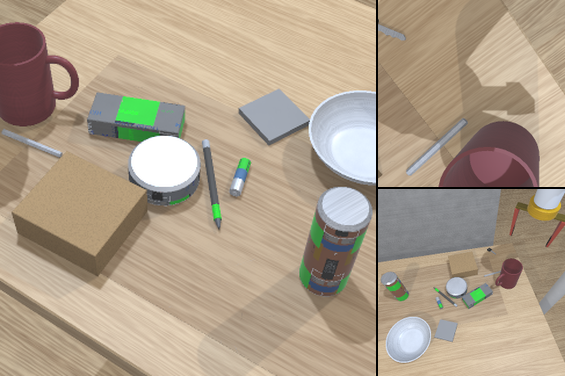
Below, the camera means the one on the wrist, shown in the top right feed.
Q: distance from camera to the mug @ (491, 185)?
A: 14.1in
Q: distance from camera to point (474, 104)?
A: 14.0in
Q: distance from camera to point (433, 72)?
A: 14.2in
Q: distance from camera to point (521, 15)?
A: 47.6in
